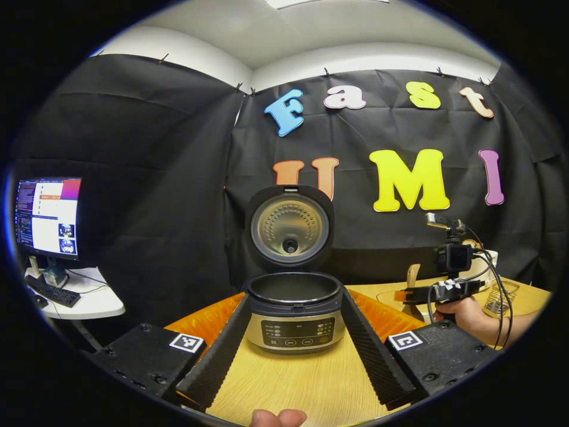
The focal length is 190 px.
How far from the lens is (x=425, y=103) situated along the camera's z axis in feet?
1.842

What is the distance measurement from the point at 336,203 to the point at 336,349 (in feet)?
2.018

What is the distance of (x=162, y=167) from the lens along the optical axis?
0.704m

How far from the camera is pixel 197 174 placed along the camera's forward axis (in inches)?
33.77

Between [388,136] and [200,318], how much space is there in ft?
2.926

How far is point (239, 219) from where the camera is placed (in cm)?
94.1

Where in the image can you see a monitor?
(48, 214)

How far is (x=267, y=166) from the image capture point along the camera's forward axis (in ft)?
3.103

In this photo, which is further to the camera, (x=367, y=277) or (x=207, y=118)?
(x=207, y=118)

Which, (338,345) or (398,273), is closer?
(338,345)

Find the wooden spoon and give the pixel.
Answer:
(412, 278)

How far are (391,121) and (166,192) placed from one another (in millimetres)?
1088

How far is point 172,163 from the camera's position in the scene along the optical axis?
2.451ft

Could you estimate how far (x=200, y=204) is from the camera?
86.8 cm

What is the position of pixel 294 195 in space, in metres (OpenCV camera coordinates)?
(0.022, -0.047, 0.427)

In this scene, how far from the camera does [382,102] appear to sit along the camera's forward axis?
68.4 cm

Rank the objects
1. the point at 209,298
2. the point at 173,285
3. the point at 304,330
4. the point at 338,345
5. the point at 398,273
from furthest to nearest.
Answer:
the point at 209,298, the point at 173,285, the point at 398,273, the point at 338,345, the point at 304,330

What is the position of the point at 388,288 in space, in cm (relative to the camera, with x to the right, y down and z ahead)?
(39.0, 32.6, 58.2)

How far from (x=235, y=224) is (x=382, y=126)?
901 millimetres

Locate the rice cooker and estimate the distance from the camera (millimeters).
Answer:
(293, 315), 243 millimeters
